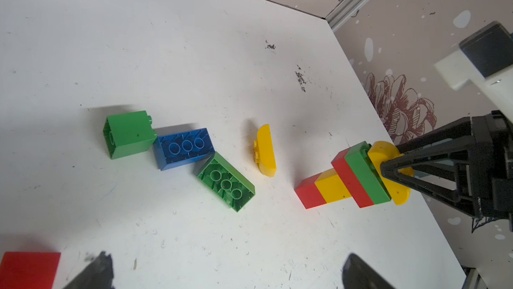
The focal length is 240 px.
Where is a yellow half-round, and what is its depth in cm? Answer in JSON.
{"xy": [267, 150], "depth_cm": 31.8}
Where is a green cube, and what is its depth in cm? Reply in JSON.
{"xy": [127, 135], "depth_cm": 22.7}
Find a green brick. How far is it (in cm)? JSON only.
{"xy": [226, 182], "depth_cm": 27.5}
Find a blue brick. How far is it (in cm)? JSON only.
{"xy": [184, 147], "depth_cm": 27.8}
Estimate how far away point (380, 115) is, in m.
0.701
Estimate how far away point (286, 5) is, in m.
0.669
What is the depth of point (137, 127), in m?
0.236
